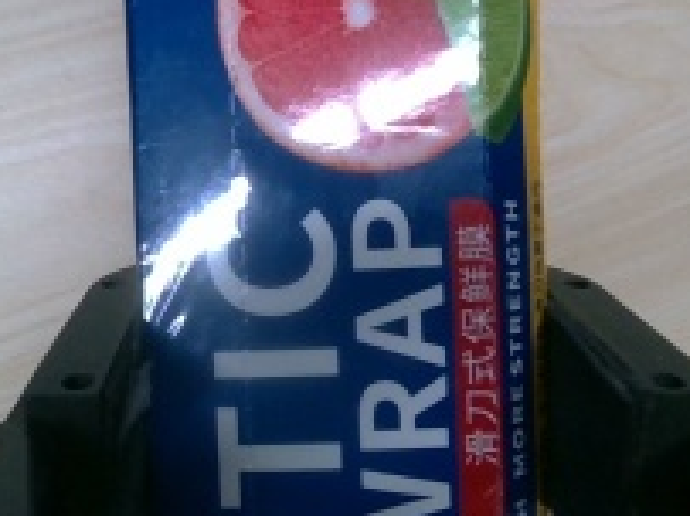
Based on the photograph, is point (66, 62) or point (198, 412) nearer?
point (198, 412)

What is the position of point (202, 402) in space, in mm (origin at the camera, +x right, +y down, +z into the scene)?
(-15, 15, 75)

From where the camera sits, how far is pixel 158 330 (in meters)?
0.08

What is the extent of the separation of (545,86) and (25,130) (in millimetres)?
143

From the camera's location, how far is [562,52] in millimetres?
218

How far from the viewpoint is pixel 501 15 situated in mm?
78

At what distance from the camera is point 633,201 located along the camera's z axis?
8.84 inches

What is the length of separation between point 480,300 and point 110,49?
0.466 ft

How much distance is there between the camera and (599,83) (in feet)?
0.73

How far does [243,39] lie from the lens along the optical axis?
7.6cm

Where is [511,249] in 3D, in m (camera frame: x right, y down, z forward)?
(0.017, -0.001, 0.078)

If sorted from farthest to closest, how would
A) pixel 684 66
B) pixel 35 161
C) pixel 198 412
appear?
1. pixel 684 66
2. pixel 35 161
3. pixel 198 412

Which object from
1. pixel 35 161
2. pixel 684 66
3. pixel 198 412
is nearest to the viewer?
pixel 198 412

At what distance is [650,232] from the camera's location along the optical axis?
226 mm

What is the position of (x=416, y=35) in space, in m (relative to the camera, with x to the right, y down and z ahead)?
(0.007, -0.023, 0.077)

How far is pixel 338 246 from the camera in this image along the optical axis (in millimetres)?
76

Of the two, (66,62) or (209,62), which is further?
(66,62)

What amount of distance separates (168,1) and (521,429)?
5.8 cm

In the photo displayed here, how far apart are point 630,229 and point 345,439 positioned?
0.565ft

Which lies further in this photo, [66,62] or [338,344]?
[66,62]

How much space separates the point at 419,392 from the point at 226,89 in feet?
0.12

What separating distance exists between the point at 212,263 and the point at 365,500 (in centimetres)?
2.9

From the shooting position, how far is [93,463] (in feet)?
0.22
